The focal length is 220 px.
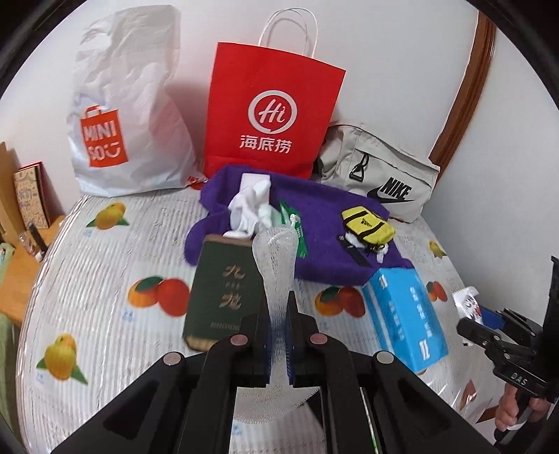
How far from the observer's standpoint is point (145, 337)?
181 mm

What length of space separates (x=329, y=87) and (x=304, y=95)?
0.168ft

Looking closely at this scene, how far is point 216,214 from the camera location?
0.288 meters

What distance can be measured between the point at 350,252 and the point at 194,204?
0.280m

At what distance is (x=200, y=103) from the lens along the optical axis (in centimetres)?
38.7

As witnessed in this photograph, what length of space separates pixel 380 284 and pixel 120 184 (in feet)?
1.436

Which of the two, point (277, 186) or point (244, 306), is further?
point (277, 186)

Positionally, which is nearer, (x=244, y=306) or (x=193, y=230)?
(x=244, y=306)

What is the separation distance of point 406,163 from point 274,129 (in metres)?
0.319

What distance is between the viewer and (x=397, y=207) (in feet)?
1.540

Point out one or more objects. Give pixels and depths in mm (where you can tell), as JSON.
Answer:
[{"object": "grey Nike bag", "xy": [381, 178], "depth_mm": 427}, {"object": "red paper bag", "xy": [269, 112], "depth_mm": 338}, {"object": "fruit-print tablecloth", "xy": [105, 280], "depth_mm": 208}, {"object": "blue tissue pack", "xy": [406, 315], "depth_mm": 222}, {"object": "clear textured plastic pouch", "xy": [274, 266]}, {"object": "white Miniso bag", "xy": [122, 115], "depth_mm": 204}]

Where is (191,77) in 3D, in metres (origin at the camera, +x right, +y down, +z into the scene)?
(-0.181, -0.318, 0.342)

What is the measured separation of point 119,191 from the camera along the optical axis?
0.303 metres

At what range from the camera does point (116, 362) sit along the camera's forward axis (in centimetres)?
14.6

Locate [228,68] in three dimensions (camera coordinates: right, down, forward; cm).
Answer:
(-8.0, -25.8, 27.0)

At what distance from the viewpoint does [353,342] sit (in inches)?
9.51

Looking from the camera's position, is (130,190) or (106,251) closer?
(106,251)

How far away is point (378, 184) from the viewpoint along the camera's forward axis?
0.432m
